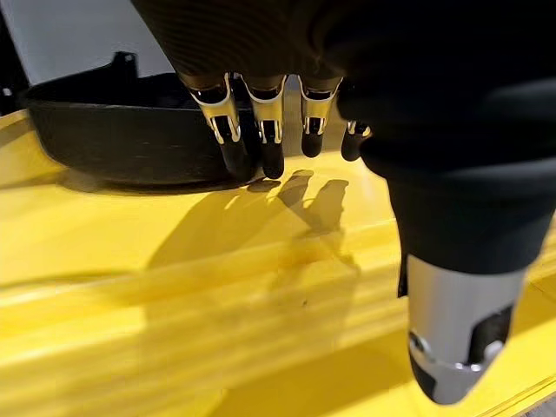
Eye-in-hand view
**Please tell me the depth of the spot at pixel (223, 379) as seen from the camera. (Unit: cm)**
The spot at pixel (223, 379) sits about 11.6 centimeters away.

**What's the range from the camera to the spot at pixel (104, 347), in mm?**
90 millimeters or so.

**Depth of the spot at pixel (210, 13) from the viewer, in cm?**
6.3 centimeters or so.

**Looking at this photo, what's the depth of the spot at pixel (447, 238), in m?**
The depth is 0.058 meters.

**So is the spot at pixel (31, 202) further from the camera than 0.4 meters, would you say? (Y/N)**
N

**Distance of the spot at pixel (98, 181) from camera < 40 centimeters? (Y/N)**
Y

